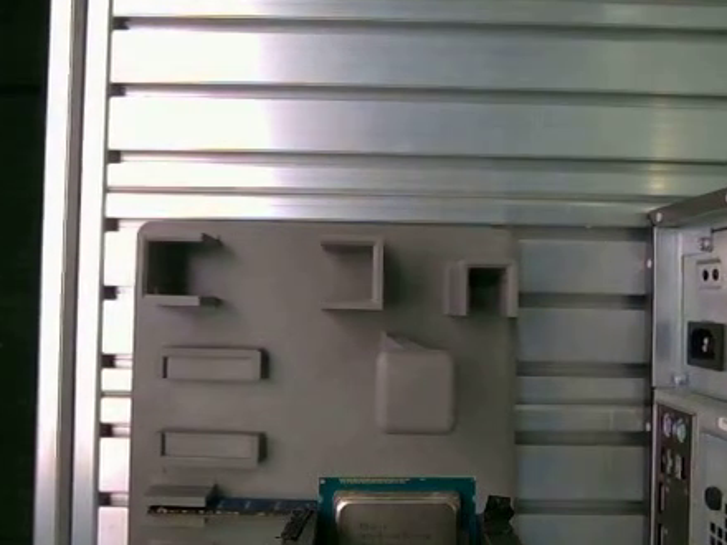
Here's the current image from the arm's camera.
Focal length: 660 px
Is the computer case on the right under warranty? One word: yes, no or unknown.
Unknown
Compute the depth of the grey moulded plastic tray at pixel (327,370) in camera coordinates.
37.2 centimeters
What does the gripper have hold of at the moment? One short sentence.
It's holding a square chip with a metal lid between its dark fingers.
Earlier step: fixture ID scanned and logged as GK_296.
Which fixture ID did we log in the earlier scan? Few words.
Fixture ID GK_296
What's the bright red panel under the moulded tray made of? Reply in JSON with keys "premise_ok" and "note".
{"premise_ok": false, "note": "The panel under the tray is silver and looks like slotted metal, not bright red."}
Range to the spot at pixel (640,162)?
38.6 centimeters
